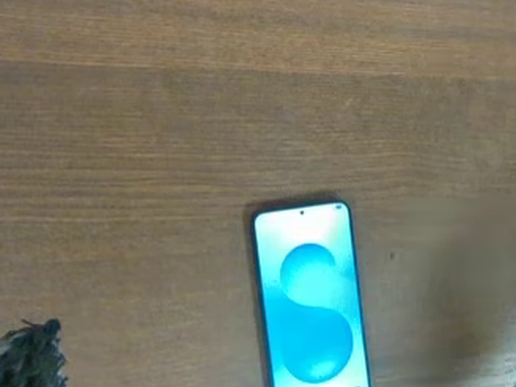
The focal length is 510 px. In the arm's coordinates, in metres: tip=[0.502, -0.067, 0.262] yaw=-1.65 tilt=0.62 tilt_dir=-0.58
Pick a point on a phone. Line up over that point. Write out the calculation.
Phone: at (305, 249)
Where the gripper would land: (175, 256)
Error right in the image ≈ 0.091 m
Error up in the image ≈ 0.005 m
Image right, in the arm's axes = (cos(yaw), sin(yaw)) = (cos(-1.65), sin(-1.65)) = (-0.079, -0.997)
Image up, in the arm's axes = (-sin(yaw), cos(yaw)) = (0.997, -0.079)
Move = error right × image right + error up × image up = 0.091 × (-0.079, -0.997) + 0.005 × (0.997, -0.079) = (-0.002, -0.091) m
Target = tip + move = (0.502, -0.067) + (-0.002, -0.091) = (0.500, -0.158) m
Distance to move = √((-0.002)² + (-0.091)²) = 0.091 m
Lined up already (within 0.02 m)? 0.091 ≥ 0.02, so no
